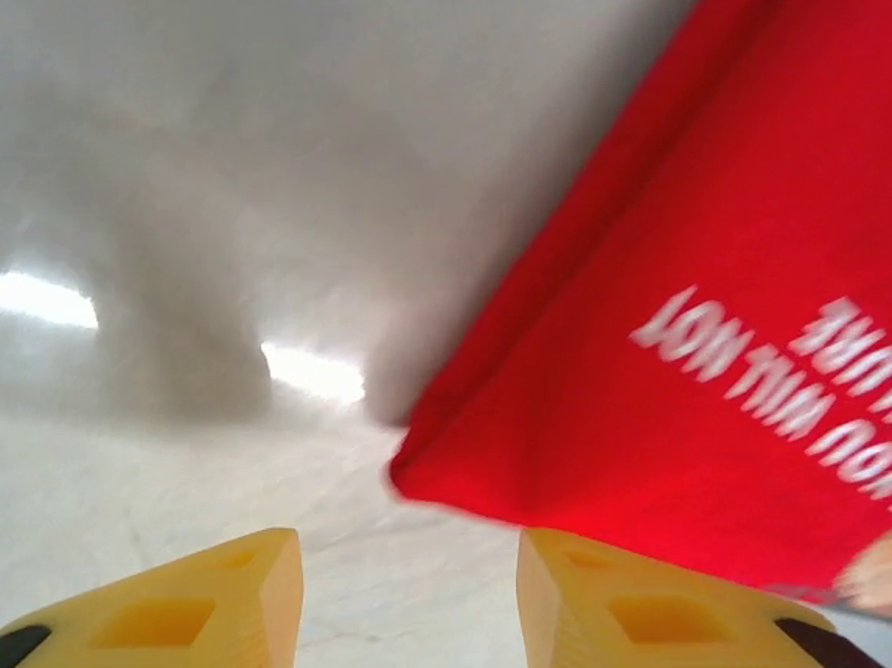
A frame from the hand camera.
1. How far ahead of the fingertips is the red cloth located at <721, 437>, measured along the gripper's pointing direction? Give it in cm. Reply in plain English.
Something like 2.3 centimeters.
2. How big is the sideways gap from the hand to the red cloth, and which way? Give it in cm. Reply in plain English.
It's 5.7 centimeters to the right.
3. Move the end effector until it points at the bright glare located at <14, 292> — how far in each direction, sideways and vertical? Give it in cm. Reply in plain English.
5.3 centimeters to the left and 4.1 centimeters up, then it's aligned.
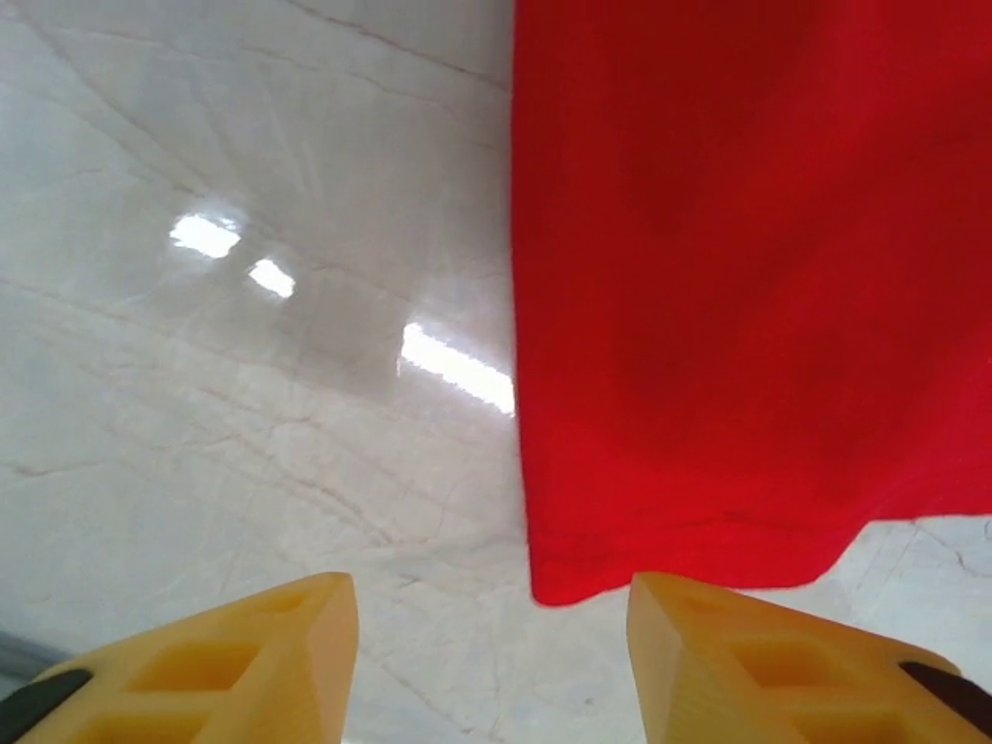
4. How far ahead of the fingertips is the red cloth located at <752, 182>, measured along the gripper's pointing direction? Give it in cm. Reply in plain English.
Something like 3.3 centimeters.
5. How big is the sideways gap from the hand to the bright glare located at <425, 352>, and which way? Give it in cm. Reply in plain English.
It's 1.2 centimeters to the left.
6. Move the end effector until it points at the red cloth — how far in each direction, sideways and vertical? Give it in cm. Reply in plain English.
4.2 centimeters to the right and 5.7 centimeters up, then it's aligned.
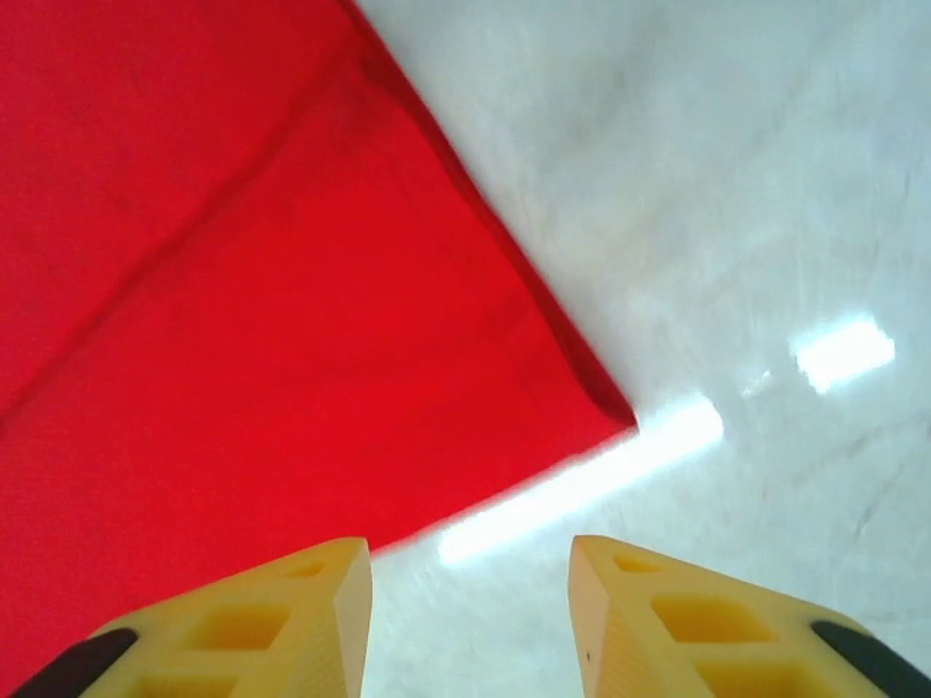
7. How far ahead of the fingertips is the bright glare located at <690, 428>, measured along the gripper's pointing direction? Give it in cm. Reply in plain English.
Something like 8.0 centimeters.
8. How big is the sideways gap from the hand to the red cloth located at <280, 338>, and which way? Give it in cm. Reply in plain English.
It's 6.2 centimeters to the left.
